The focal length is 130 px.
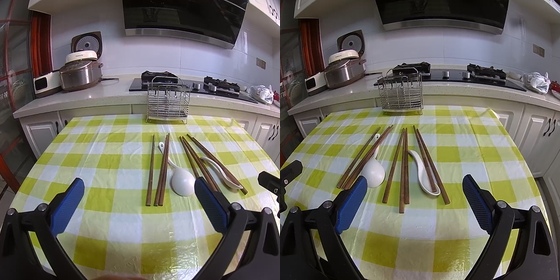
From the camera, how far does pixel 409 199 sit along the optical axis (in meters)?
0.227

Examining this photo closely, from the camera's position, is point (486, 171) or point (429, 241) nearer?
point (429, 241)

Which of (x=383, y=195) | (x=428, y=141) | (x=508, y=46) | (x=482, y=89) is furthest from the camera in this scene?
(x=508, y=46)

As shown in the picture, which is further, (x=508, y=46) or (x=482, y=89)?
(x=508, y=46)

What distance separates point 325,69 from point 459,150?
0.988 meters

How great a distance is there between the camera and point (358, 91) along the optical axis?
20.95 inches

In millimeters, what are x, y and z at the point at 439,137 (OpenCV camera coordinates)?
(57, -8, 378)

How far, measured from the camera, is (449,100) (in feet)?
1.766

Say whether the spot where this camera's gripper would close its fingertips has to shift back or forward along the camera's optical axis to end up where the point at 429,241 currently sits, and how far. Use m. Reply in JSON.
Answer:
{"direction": "forward", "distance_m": 0.036}

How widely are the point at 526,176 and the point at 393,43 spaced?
1156mm

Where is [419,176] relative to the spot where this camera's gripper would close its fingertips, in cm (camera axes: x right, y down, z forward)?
(0.3, 3.2, 12.3)

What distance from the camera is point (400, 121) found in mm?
461

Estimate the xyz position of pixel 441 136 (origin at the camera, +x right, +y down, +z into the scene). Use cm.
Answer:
(6.0, -1.0, 38.0)

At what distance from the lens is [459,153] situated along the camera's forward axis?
320 mm

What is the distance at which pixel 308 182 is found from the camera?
250 mm

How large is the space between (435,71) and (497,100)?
0.476 meters

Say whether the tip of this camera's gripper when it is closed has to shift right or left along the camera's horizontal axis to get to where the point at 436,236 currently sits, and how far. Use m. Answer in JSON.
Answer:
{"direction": "right", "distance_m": 0.032}

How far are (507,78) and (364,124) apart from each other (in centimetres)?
106.0

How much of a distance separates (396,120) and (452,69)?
0.723 metres

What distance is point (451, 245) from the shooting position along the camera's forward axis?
15.4 cm

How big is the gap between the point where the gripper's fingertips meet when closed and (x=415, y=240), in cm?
12.5

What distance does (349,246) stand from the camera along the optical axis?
147 millimetres

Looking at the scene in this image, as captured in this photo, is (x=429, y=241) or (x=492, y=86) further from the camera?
(x=492, y=86)

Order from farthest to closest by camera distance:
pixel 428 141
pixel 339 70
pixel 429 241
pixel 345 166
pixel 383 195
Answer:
pixel 339 70
pixel 428 141
pixel 345 166
pixel 383 195
pixel 429 241

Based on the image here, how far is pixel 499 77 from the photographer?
625 mm

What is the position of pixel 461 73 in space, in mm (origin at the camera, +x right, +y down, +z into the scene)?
(260, -410, 722)

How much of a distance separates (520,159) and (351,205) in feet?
1.252
